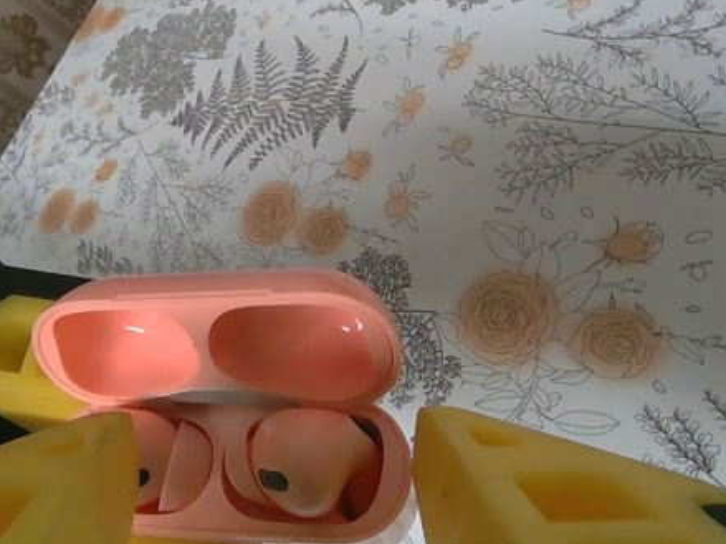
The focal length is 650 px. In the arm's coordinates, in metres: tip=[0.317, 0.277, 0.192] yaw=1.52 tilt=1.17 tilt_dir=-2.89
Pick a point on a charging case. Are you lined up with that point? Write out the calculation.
Charging case: at (209, 351)
Spot straight below the gripper: (276, 439)
Gap right in the image ≈ -0.007 m
Gap up in the image ≈ 0.013 m
Image right, in the arm's axes = (cos(yaw), sin(yaw)) = (cos(1.52), sin(1.52)) = (0.051, 0.999)
Image up, in the arm's axes = (-sin(yaw), cos(yaw)) = (-0.999, 0.051)
Move = gap right × image right + gap up × image up = -0.007 × (0.051, 0.999) + 0.013 × (-0.999, 0.051) = (-0.013, -0.006) m
New position = tip + move = (0.317, 0.277) + (-0.013, -0.006) = (0.304, 0.271) m
Length of the move = √((-0.013)² + (-0.006)²) = 0.014 m
Lined up (within 0.02 m)? 0.014 < 0.02, so yes
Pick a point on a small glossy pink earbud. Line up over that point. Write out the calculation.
Small glossy pink earbud: at (305, 450)
Spot straight below the gripper: (276, 439)
Gap right in the image ≈ 0.004 m
Gap up in the image ≈ -0.002 m
Image right, in the arm's axes = (cos(yaw), sin(yaw)) = (cos(1.52), sin(1.52)) = (0.051, 0.999)
Image up, in the arm's axes = (-sin(yaw), cos(yaw)) = (-0.999, 0.051)
Move = gap right × image right + gap up × image up = 0.004 × (0.051, 0.999) + (-0.002) × (-0.999, 0.051) = (0.002, 0.004) m
New position = tip + move = (0.317, 0.277) + (0.002, 0.004) = (0.319, 0.281) m
Length of the move = √(0.002² + 0.004²) = 0.004 m
Already lined up (within 0.02 m)? 0.004 < 0.02, so yes
